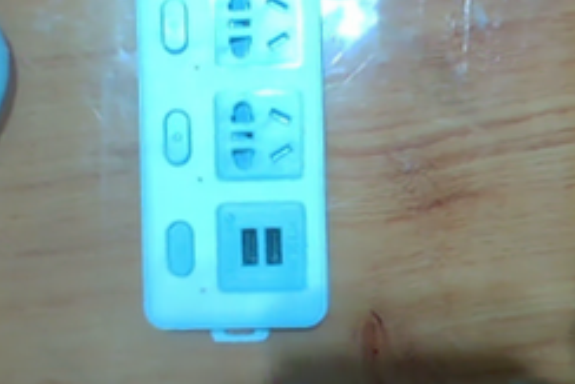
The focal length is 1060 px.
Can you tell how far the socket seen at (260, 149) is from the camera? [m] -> 0.397 metres.
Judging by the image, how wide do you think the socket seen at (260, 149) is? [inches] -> 1.2 inches.
